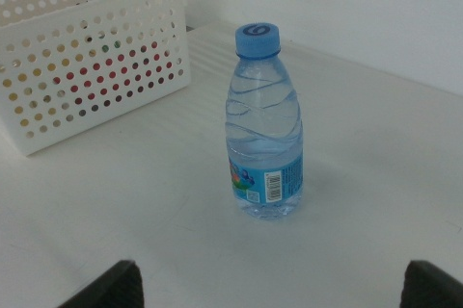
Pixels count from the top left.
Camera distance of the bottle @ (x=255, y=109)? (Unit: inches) 12.5 inches or so.
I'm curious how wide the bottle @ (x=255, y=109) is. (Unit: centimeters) 5.8 centimeters, roughly.
